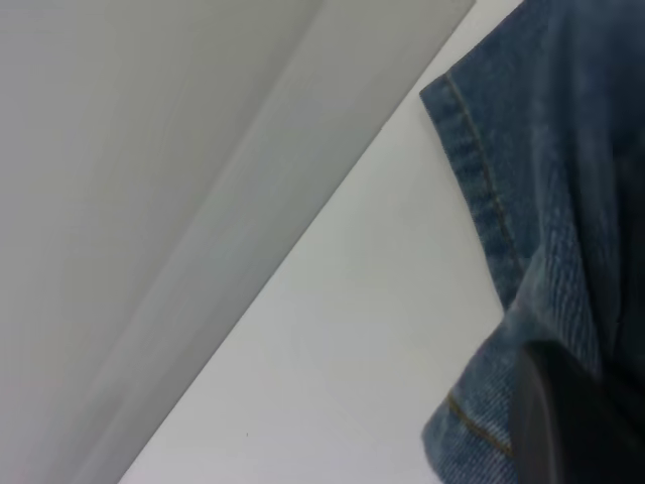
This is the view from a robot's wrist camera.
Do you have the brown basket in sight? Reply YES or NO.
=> NO.
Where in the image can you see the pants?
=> (483, 202)
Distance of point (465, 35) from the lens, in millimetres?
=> Approx. 309 mm.
